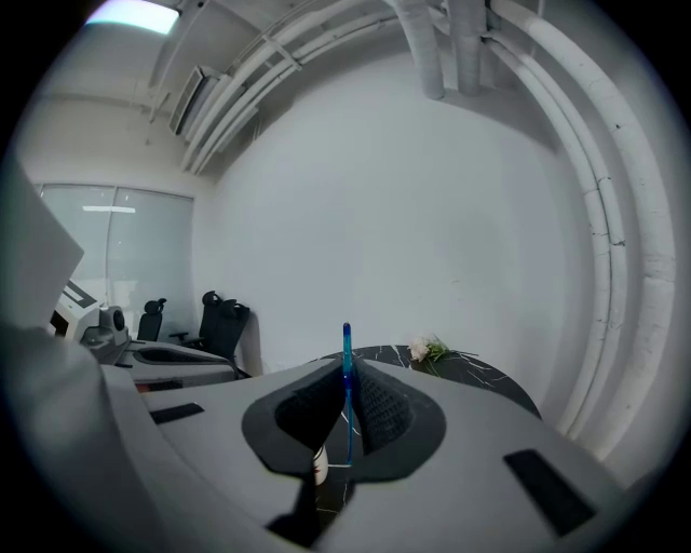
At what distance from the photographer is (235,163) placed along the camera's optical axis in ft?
5.037

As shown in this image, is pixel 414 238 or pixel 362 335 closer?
pixel 414 238

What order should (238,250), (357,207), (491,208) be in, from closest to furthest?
1. (491,208)
2. (357,207)
3. (238,250)

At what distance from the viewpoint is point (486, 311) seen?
58.8cm

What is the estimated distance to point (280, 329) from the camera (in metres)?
1.189

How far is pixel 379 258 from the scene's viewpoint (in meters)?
0.803

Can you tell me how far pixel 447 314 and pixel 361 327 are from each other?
440 mm

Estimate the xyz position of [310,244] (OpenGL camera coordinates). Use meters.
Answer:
(-0.245, 0.219, -1.002)

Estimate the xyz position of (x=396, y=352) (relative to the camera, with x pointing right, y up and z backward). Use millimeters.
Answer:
(218, -337, -705)

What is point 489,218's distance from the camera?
1.835ft

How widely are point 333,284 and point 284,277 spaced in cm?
41.8

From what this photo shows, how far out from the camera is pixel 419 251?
71.3 centimetres

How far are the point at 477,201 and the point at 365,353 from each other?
34.11 inches

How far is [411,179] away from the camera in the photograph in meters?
0.700

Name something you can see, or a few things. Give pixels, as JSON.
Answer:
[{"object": "star stick", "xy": [347, 372]}]

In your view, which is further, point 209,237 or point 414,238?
point 209,237

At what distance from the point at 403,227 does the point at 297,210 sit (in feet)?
2.361

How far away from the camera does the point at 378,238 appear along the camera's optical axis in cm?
79.9
